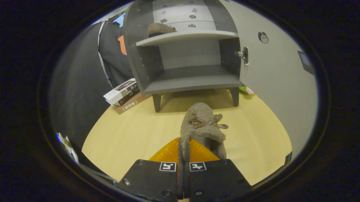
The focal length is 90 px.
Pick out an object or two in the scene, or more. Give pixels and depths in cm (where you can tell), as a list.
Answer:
- grey-brown suede shoe [204, 123]
- wooden floor [135, 132]: 29.9 cm
- black cloth wall [84, 84]
- grey shoe cabinet [185, 81]: 31.6 cm
- matching shoe [160, 28]

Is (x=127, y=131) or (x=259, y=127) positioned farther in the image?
(x=127, y=131)

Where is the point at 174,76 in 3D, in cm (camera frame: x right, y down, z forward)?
(-3.7, -13.6, 37.3)

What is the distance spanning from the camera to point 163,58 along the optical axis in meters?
0.448

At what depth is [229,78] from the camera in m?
0.288

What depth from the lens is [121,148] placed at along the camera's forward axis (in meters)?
0.235

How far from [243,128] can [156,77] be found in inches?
16.66

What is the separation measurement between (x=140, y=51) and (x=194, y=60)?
11.75 inches

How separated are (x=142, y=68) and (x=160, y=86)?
102 mm

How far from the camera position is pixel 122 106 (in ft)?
1.329

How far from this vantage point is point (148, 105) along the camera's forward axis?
0.428 meters

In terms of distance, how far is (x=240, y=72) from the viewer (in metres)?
0.238

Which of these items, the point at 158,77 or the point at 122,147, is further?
the point at 158,77

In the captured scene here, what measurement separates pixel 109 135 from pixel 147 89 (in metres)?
0.296

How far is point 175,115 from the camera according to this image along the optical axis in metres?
0.345

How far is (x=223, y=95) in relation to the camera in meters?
0.401

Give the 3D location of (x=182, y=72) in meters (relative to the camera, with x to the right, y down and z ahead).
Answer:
(-0.003, -0.168, 0.400)

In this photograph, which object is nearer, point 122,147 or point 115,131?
point 122,147
